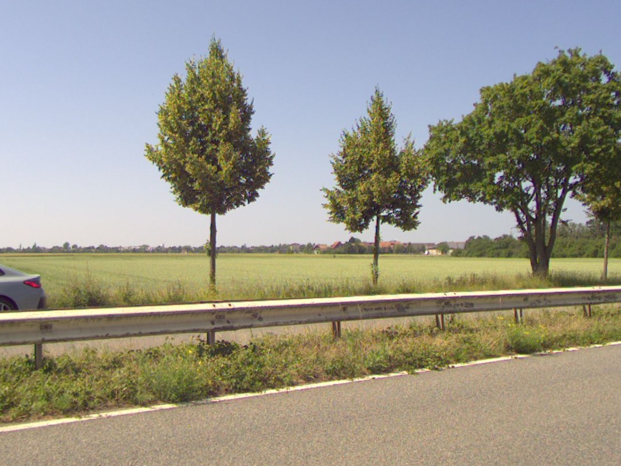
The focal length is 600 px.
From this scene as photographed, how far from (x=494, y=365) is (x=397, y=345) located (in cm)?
114

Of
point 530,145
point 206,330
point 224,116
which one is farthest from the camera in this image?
point 530,145

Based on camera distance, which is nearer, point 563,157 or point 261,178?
point 261,178

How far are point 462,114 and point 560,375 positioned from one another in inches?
1129

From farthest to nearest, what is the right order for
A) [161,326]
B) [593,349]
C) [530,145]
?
[530,145]
[593,349]
[161,326]

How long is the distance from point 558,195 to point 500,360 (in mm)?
29736

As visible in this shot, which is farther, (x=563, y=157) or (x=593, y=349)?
(x=563, y=157)

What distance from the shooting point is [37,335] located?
18.2 feet

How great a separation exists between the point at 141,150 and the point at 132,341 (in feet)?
57.1

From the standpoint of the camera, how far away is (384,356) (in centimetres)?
756

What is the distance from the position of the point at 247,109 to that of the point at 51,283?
50.5 feet

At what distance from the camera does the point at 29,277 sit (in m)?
11.1

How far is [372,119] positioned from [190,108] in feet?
32.1

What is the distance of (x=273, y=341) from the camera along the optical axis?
7.59 meters

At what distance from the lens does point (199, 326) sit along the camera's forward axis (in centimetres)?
684

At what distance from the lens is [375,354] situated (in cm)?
734

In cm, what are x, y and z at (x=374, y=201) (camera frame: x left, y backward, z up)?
(-301, -3058, 147)

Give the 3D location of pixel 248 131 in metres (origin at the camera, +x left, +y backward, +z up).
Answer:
(2.79, -26.54, 4.28)

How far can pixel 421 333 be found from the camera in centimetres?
850

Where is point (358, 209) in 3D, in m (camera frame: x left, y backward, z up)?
(-2.21, -30.28, 1.10)

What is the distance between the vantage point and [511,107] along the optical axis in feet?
118

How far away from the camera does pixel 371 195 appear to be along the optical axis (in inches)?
1147

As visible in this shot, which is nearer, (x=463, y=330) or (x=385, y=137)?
(x=463, y=330)
